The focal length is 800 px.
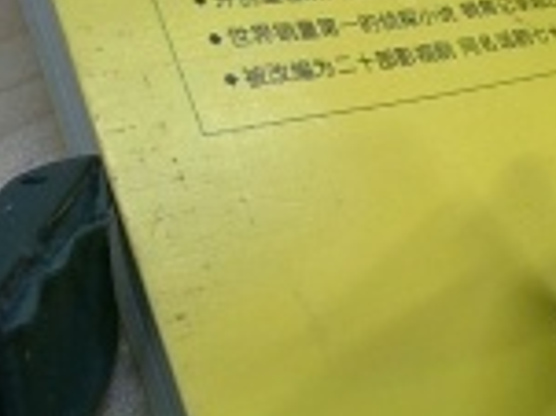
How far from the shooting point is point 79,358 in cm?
8.1

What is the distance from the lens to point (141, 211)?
0.088 m

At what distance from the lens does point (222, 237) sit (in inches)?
3.49

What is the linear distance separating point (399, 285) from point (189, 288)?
0.080 ft

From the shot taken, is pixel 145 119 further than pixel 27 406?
Yes

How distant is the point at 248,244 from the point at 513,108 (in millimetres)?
44

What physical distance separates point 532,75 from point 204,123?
0.174ft

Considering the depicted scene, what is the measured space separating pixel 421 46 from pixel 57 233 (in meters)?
0.066

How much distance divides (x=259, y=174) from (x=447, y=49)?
44mm

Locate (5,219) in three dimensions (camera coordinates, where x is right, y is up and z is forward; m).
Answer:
(-0.026, -0.001, 0.078)

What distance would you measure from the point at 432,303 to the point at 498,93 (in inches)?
1.39

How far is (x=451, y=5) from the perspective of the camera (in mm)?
126

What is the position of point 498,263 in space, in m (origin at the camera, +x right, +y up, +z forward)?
(0.027, -0.007, 0.097)

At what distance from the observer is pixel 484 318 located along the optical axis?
0.093 m

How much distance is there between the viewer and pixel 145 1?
0.343 feet

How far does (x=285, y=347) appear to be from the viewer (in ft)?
0.280

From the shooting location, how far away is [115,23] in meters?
0.106

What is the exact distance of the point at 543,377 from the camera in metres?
0.092

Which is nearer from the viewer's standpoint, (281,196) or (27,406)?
(27,406)

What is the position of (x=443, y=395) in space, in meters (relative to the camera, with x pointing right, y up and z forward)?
(0.018, -0.021, 0.088)
